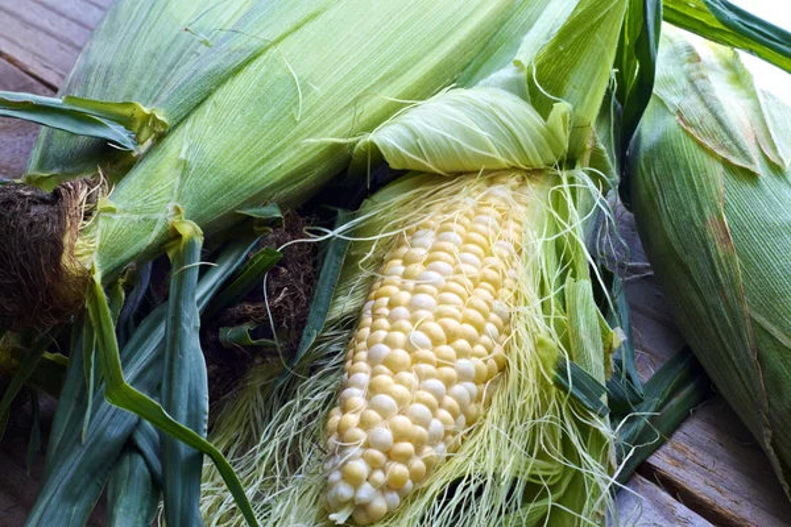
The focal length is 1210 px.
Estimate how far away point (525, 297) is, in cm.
44.8
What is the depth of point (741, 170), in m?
0.483
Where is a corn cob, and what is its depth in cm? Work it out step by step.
Location: (425, 351)
Endpoints: (353, 517), (501, 182)
Apparent span = √((501 - 353)² + (517 - 182)²) = 366 px
Actual span ≈ 13.0 cm
Depth = focal length · actual span / apparent span = 1210 · 13.0 / 366 = 43.0 cm
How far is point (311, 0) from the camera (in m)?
0.497
